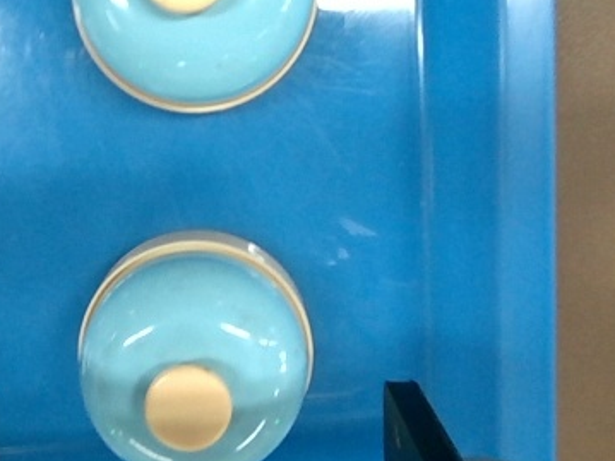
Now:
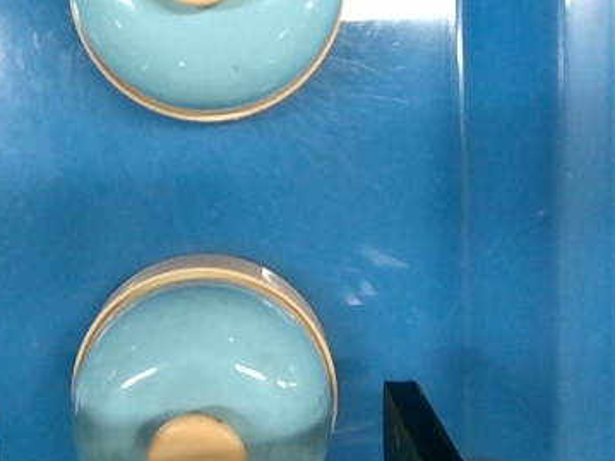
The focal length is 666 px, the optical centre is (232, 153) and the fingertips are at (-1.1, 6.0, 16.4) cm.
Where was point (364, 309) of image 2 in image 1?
[339, 270]
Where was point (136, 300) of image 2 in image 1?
[134, 270]
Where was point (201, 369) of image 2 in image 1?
[191, 327]
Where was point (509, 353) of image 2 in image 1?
[462, 316]
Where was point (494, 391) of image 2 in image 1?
[450, 349]
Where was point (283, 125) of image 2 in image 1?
[264, 115]
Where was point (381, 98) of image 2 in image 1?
[351, 90]
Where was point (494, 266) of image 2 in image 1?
[449, 239]
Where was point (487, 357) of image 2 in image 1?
[444, 318]
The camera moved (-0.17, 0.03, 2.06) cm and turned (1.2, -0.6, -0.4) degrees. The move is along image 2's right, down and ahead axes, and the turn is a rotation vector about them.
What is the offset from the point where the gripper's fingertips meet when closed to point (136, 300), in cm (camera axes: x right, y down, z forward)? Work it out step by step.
Match in image 1: (134, 270)
Lens distortion: small
With the camera's turn undone = (134, 270) rotated by (-1.2, 0.6, 0.4) degrees = (140, 284)
Shift in y = 284 − 300 = -16 px
Pixels from centre = 284 − 153 = 131 px
Depth = (focal length × move down − pixels from centre × move ahead) / shift = (666 × 0.03 − 131 × 2.06) / (-16) = (19.98 − 269.86) / (-16) = -249.88 / (-16) = 15.6 cm
Right of the camera = (x − centre x) × depth / focal length = (136 − 232) × 15.6 / 666 = -2.2 cm
Down from the camera = (y − centre y) × depth / focal length = (300 − 153) × 15.6 / 666 = 3.4 cm
Offset = (right, down, depth) − fingertips = (-2.2, 3.4, 15.6) − (-1.1, 6.0, 16.4) = (-1.1, -2.6, -0.8) cm
Between the fingers? no
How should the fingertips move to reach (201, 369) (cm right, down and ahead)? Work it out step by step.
Match in image 1: (191, 327)
Lens distortion: small
With the camera's turn undone = (191, 327) rotated by (-1.2, 0.6, 0.4) degrees = (197, 342)
Shift in y = 342 − 369 = -27 px
Pixels from centre = 342 − 153 = 189 px
Depth = (focal length × move down − pixels from centre × move ahead) / shift = (666 × 0.03 − 189 × 2.06) / (-27) = (19.98 − 389.34) / (-27) = -369.36 / (-27) = 13.7 cm
Right of the camera = (x − centre x) × depth / focal length = (201 − 232) × 13.7 / 666 = -0.6 cm
Down from the camera = (y − centre y) × depth / focal length = (369 − 153) × 13.7 / 666 = 4.4 cm
Offset = (right, down, depth) − fingertips = (-0.6, 4.4, 13.7) − (-1.1, 6.0, 16.4) = (0.5, -1.6, -2.7) cm
Between the fingers? no
